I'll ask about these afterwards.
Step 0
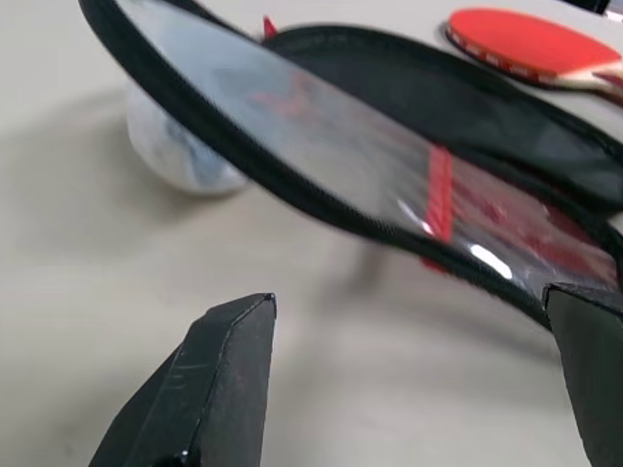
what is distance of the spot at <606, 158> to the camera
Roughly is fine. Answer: 13 in
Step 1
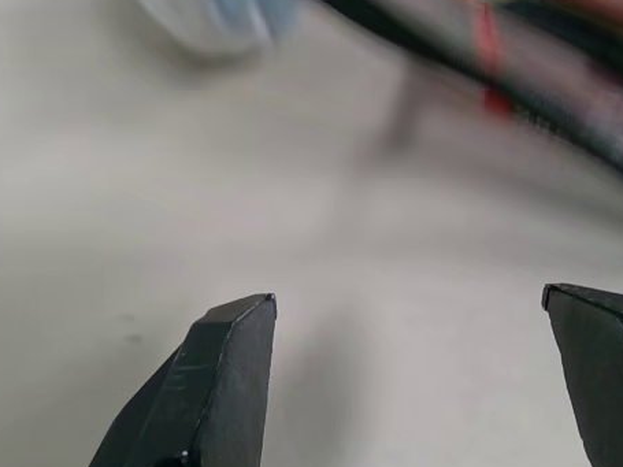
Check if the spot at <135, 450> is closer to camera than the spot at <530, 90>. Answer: yes
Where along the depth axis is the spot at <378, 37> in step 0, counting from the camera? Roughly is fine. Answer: 15 in
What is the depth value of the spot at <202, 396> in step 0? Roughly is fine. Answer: 3 in
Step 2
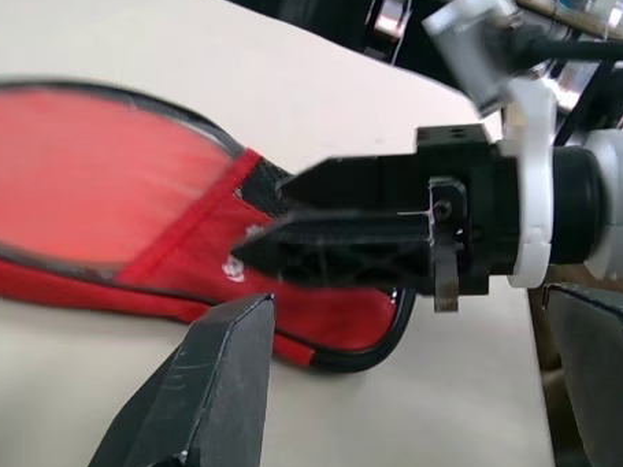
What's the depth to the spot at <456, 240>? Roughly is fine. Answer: 7 in
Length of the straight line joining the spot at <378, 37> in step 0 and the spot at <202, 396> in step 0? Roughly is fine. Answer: 14 in
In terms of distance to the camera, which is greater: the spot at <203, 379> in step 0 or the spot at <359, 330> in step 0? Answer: the spot at <359, 330> in step 0
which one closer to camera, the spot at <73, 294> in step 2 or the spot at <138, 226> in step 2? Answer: the spot at <73, 294> in step 2
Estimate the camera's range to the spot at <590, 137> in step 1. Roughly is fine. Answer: 7 in
